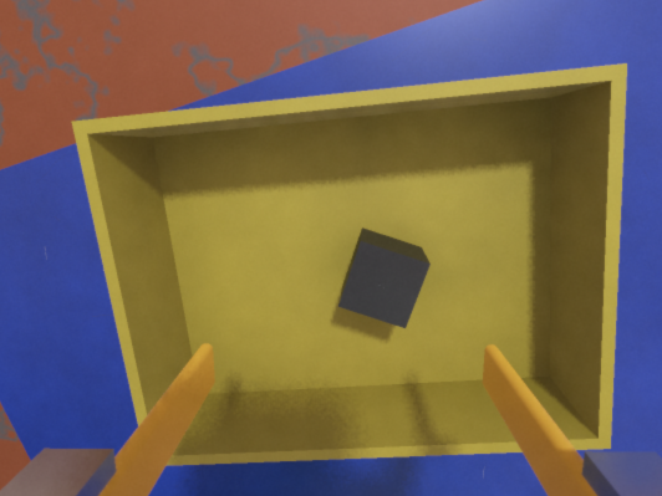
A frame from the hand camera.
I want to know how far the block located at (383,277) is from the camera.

Approximately 20.5 cm.

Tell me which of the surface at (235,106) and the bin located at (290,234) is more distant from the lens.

The bin located at (290,234).

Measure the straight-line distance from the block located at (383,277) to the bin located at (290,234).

Approximately 6.5 cm.

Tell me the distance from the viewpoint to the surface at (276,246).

Approximately 24.3 cm.

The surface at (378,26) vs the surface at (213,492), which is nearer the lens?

The surface at (378,26).

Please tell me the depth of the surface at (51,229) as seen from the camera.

Approximately 25.7 cm.

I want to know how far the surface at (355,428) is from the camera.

Approximately 22.0 cm.

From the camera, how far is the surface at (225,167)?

Approximately 23.5 cm.

